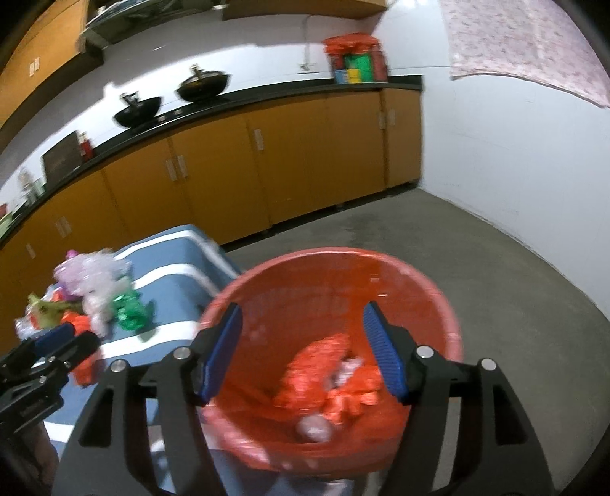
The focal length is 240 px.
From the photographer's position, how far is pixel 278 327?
342 mm

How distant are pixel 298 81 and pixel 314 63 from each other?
205mm

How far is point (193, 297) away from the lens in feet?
0.982

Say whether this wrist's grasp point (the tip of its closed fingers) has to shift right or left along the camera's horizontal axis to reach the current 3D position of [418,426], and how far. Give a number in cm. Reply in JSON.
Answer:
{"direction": "right", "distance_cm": 2.9}

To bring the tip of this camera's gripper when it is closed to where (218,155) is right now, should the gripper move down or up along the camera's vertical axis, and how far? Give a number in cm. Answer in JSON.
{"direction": "up", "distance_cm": 47.2}

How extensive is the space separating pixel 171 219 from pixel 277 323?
96.2 centimetres

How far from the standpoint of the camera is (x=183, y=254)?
14.97 inches

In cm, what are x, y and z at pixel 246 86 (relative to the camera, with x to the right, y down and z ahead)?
(-39.2, -110.4, 127.4)

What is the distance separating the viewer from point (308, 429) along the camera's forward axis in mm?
278

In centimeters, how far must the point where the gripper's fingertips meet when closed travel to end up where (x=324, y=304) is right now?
24.1

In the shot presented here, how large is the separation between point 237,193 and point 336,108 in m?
0.679

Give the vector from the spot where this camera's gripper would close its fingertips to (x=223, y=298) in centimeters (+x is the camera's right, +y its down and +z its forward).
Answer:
(-10.0, 2.3, 14.2)

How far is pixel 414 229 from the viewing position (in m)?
1.172

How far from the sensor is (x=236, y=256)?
1.207 m

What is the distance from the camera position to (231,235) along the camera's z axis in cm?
121.2

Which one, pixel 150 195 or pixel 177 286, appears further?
pixel 150 195

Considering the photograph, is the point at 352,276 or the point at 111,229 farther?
the point at 111,229

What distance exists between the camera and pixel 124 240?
959 millimetres

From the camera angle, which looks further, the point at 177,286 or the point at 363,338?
the point at 363,338

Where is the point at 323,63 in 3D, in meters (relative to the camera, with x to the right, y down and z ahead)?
(0.149, -1.396, 1.348)

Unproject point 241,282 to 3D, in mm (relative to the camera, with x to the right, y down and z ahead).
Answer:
(-80, 43, 292)

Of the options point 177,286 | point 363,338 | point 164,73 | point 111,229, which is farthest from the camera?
point 164,73

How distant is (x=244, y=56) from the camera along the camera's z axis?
3.770ft

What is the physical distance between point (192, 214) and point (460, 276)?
4.199ft

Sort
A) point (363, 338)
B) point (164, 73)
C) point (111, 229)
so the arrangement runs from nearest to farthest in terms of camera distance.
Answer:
1. point (363, 338)
2. point (111, 229)
3. point (164, 73)

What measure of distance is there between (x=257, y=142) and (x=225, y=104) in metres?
0.247

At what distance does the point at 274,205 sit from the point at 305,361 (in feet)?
3.219
